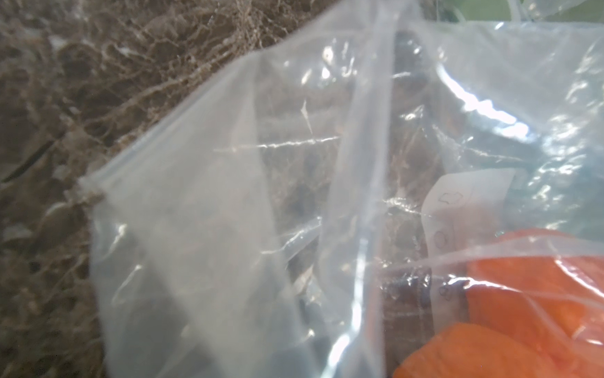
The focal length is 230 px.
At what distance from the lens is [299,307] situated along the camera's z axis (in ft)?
0.329

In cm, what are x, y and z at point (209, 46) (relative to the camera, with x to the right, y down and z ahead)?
(-4.4, -6.3, 10.8)

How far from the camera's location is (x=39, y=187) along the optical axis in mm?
79

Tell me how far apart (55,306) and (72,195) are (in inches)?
1.35

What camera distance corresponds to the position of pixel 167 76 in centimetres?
9.9

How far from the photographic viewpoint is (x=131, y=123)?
0.092m

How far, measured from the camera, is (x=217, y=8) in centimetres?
11.3

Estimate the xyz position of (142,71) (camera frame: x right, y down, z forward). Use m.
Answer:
(-0.067, -0.046, 0.096)

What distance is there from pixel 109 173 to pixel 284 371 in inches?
3.47

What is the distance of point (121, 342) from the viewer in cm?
8.0

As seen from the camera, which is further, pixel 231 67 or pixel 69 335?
pixel 231 67

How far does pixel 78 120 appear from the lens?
0.086 m

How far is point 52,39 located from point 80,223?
0.067 metres

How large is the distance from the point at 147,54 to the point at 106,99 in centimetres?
2.5

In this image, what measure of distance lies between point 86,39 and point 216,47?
4.9 cm

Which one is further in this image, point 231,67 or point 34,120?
point 231,67

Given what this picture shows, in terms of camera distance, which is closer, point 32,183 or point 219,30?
point 32,183

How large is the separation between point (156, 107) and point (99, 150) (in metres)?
0.026

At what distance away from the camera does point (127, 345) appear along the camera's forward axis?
0.081 meters

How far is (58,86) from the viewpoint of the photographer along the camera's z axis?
85mm

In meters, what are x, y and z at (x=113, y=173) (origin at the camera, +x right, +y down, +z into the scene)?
(-0.071, -0.006, 0.087)
